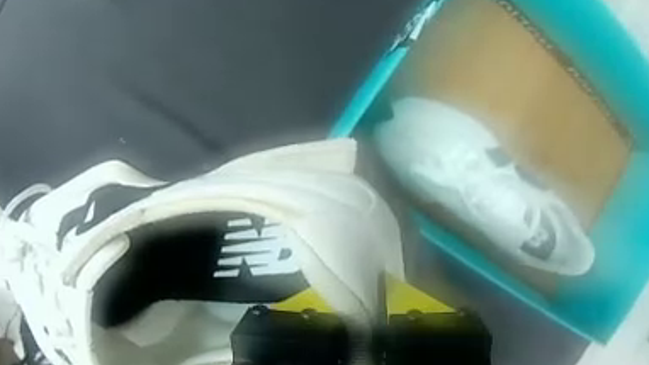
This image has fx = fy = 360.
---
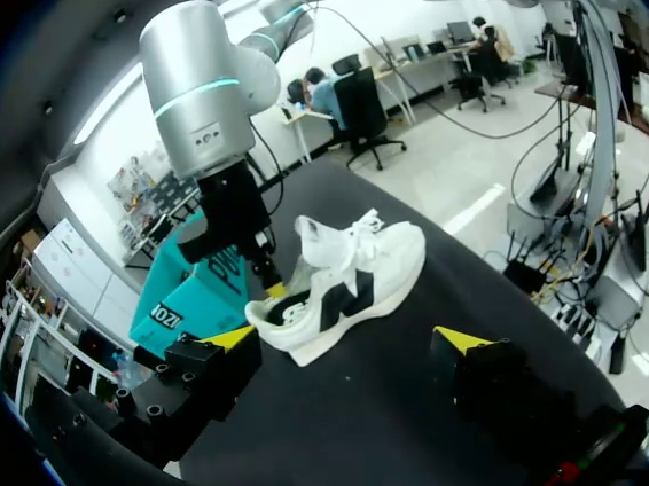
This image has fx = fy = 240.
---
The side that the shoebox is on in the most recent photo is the left.
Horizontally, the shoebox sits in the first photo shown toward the right.
